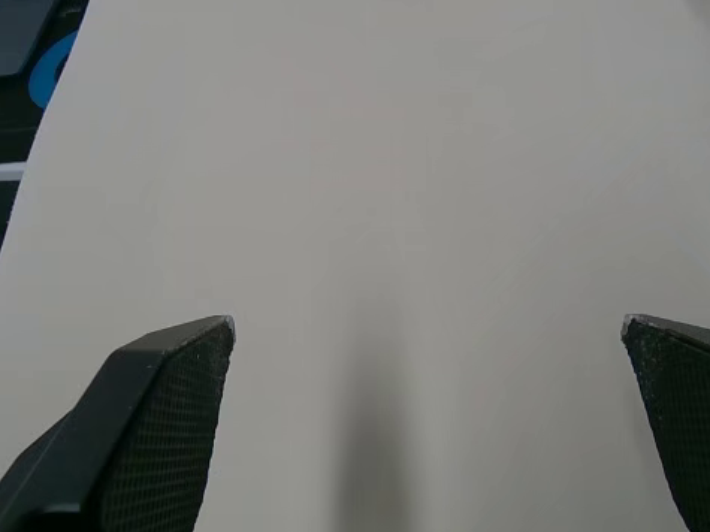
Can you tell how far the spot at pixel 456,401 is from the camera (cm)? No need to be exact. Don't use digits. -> Sixteen centimetres.
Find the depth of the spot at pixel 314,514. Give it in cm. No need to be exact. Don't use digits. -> Fifteen centimetres.
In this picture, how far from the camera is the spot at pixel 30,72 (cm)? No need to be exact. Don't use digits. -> Fifty-two centimetres.
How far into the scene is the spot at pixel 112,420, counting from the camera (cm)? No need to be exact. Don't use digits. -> Six centimetres.
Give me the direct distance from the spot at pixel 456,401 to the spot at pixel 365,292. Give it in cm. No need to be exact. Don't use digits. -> Four centimetres.
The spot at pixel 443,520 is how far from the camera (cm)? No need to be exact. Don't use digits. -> Fourteen centimetres.
